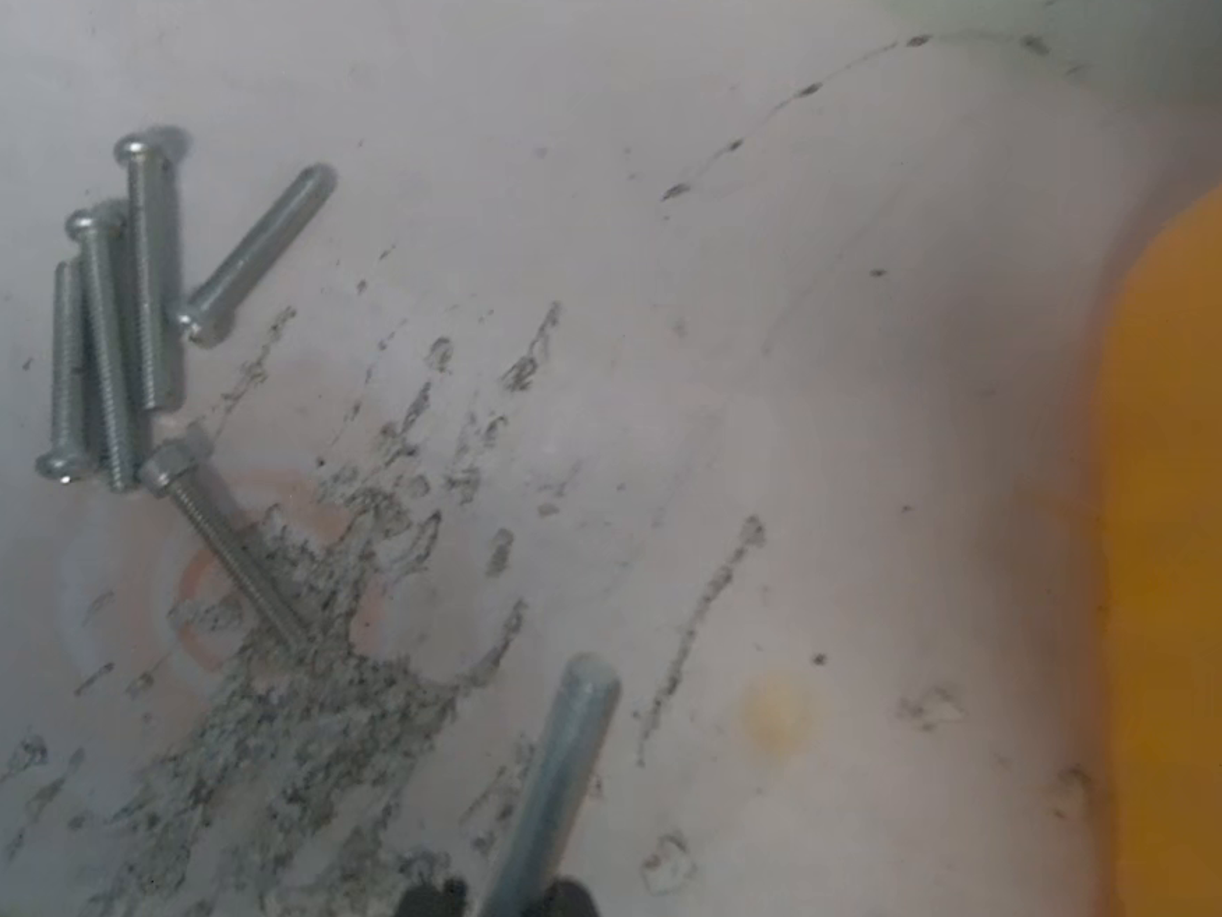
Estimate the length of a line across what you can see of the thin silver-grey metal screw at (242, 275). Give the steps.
True size ≈ 3.5 cm
Edges: (187, 337), (334, 176)
Apparent size = √((334 - 187)² + (337 - 176)²) = 218 px
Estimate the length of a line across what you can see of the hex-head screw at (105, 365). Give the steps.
True size ≈ 4.3 cm
Edges: (95, 206), (114, 487)
Apparent size = √((114 - 95)² + (487 - 206)²) = 282 px
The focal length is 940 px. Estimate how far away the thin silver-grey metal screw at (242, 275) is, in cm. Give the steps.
Depth = focal length × true size / apparent size = 940 × 3.5 / 218 = 15.1 cm
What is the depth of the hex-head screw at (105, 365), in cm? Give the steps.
Depth = focal length × true size / apparent size = 940 × 4.3 / 282 = 14.3 cm
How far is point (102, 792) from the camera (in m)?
0.140
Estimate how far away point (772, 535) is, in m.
0.151
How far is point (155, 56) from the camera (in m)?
0.163
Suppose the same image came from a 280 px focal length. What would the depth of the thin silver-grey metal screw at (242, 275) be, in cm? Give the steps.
Depth = focal length × true size / apparent size = 280 × 3.5 / 218 = 4.5 cm
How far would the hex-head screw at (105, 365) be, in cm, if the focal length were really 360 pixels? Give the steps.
Depth = focal length × true size / apparent size = 360 × 4.3 / 282 = 5.5 cm
